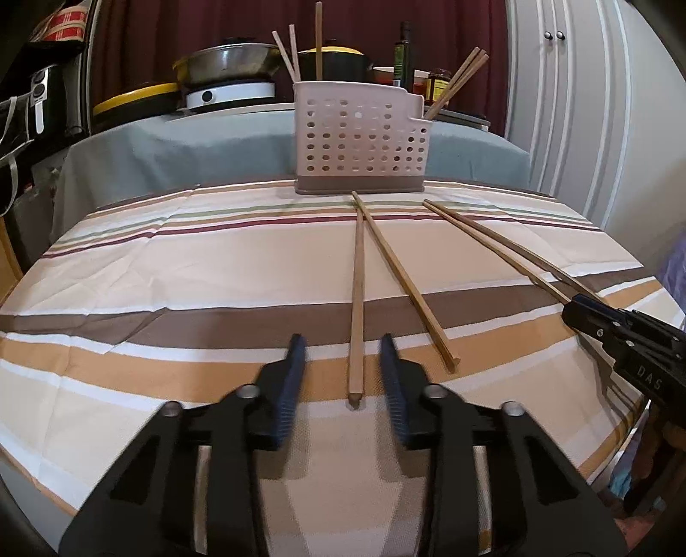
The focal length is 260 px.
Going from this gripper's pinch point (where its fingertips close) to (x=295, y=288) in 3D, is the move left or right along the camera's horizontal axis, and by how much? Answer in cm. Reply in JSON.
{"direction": "left", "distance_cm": 3.1}

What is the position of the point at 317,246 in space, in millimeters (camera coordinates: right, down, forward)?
(-22, -26, 219)

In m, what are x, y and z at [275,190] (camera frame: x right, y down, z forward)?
(-0.095, -0.121, 0.346)

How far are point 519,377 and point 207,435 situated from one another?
0.490 ft

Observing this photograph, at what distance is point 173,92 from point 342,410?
0.841 meters

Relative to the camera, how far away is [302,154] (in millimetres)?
303

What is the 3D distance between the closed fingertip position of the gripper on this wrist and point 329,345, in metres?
0.008

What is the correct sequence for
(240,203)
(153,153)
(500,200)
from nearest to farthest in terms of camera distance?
(240,203) < (500,200) < (153,153)

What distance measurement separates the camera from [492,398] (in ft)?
0.347

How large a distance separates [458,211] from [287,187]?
0.237m

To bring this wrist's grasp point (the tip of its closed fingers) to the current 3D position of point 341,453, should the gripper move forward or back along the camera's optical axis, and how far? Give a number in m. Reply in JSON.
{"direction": "back", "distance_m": 0.042}

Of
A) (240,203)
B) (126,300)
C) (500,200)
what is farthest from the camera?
(500,200)

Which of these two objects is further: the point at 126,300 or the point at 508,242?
the point at 508,242

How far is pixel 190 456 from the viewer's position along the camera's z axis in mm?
58

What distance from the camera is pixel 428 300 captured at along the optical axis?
166 millimetres

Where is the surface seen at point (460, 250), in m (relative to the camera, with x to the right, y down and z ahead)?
(0.107, -0.024, 0.224)

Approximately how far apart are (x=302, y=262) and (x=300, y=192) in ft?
0.555

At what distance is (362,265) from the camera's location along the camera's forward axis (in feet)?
0.630

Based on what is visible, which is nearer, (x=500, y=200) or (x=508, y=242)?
(x=508, y=242)

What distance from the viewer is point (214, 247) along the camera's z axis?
0.213 m

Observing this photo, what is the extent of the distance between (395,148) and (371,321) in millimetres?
265

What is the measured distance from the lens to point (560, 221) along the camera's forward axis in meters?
0.339

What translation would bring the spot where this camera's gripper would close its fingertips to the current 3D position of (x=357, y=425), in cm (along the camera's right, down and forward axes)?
(0.6, 2.8, -3.1)

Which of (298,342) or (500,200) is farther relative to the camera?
(500,200)

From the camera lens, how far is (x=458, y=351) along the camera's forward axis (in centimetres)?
13.1

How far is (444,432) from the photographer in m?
0.062

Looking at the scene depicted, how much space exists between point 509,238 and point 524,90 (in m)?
1.066
